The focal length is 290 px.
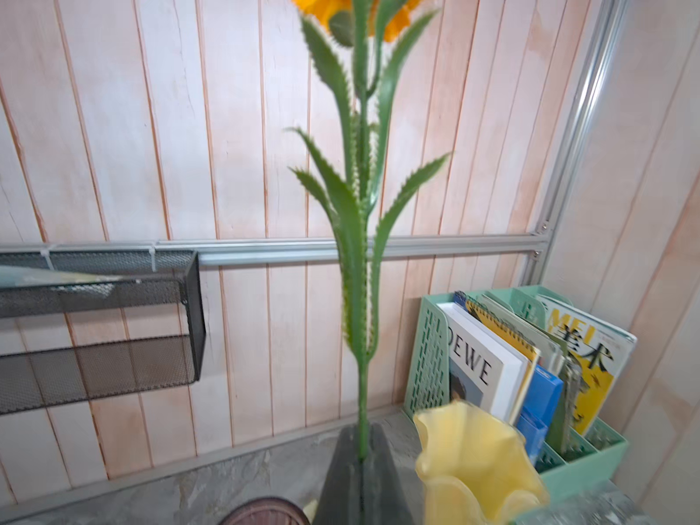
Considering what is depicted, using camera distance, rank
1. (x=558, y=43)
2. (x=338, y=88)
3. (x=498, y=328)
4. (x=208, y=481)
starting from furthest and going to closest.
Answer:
1. (x=558, y=43)
2. (x=208, y=481)
3. (x=498, y=328)
4. (x=338, y=88)

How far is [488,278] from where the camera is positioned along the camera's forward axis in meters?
0.695

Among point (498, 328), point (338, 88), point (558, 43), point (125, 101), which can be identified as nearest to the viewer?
point (338, 88)

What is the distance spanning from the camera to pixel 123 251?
1.298ft

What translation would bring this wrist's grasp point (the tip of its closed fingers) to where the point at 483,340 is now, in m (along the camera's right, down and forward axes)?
(0.201, 0.060, 0.348)

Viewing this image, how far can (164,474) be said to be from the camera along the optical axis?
51.3cm

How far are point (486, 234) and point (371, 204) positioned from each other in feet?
2.013

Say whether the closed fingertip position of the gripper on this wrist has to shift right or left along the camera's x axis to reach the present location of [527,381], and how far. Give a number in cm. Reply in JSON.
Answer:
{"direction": "right", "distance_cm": 25.8}

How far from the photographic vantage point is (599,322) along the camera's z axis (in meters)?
0.541

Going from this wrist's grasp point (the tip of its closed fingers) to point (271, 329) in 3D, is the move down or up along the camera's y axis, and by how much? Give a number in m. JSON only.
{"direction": "down", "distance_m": 0.064}

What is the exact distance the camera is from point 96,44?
0.357 metres

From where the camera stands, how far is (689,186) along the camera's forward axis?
460 millimetres

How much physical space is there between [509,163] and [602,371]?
16.48 inches

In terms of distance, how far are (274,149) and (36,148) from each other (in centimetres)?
27.7

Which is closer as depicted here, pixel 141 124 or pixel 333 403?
pixel 141 124

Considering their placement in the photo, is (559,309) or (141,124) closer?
(141,124)

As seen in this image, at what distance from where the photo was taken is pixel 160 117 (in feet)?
1.308

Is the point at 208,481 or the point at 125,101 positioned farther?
the point at 208,481

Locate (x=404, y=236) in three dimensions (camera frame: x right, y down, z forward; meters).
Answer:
(0.102, -0.044, 0.553)

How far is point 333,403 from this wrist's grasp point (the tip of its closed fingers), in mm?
606

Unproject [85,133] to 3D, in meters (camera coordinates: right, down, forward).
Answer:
(-0.327, -0.150, 0.380)

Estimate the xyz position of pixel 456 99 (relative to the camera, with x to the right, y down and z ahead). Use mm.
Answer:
(190, -272, 523)

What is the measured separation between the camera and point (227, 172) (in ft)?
1.459

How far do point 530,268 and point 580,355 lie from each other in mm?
215

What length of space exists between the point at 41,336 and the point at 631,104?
103.4cm

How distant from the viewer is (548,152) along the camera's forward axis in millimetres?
632

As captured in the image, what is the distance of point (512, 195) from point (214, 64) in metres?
0.597
